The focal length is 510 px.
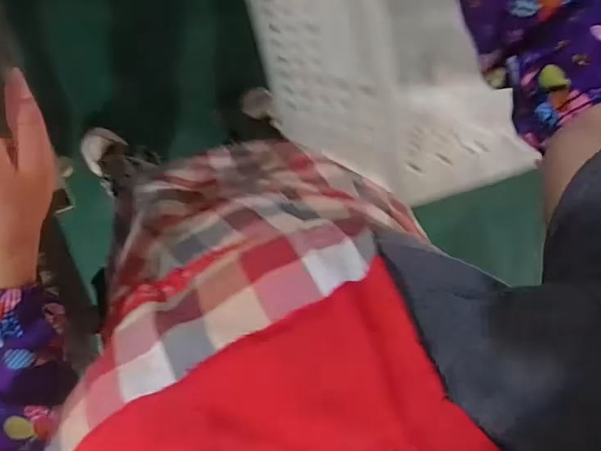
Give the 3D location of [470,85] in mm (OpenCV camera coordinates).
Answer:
(251, -188, 665)

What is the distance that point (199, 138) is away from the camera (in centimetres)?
119.0

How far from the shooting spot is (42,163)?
9.55 inches

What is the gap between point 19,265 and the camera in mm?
270

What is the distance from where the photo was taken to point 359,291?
21.9cm

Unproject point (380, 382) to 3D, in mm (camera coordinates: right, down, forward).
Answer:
(33, 57, 187)

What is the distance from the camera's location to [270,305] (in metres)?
0.233

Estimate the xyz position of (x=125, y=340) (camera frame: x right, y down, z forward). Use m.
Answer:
(-0.093, 0.062, 0.256)

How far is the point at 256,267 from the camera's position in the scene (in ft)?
0.831

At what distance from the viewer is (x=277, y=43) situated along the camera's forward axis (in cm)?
56.2

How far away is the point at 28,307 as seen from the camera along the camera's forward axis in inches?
10.91

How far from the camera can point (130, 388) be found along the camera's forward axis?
0.764 ft
